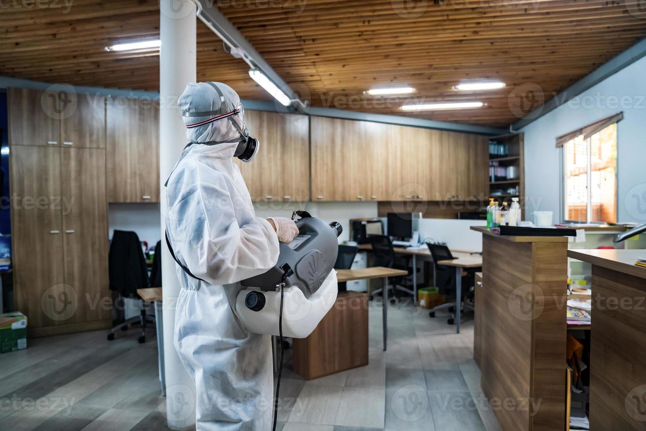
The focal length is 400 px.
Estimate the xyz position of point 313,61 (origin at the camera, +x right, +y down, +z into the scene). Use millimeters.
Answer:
(-101, -1638, 4293)

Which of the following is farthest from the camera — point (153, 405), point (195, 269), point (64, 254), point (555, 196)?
point (555, 196)

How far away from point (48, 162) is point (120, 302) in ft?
5.88

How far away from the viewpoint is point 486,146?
7301 millimetres

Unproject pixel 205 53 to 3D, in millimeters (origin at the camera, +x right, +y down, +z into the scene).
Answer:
(-1162, -1595, 3965)

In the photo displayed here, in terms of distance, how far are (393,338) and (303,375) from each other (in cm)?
130

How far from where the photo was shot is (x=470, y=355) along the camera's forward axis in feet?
12.2

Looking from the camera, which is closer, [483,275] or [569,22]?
[483,275]

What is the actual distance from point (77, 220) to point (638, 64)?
6107 mm

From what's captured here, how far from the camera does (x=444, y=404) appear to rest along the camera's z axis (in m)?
2.75

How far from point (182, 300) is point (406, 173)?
5663 mm

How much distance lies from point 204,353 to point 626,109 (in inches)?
188

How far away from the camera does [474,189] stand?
7.23 meters

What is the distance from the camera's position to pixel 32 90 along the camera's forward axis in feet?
14.4

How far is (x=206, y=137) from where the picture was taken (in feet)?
4.50

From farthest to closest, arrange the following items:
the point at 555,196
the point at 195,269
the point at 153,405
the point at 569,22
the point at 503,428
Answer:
the point at 555,196, the point at 569,22, the point at 153,405, the point at 503,428, the point at 195,269

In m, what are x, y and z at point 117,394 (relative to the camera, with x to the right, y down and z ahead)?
(-1.51, 1.31, 2.96)

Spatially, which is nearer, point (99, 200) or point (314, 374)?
point (314, 374)

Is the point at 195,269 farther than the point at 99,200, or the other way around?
the point at 99,200

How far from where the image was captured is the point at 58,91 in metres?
4.55

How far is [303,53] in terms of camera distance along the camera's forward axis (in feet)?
13.4

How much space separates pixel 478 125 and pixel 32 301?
7.20 m

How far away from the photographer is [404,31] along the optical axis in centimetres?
356
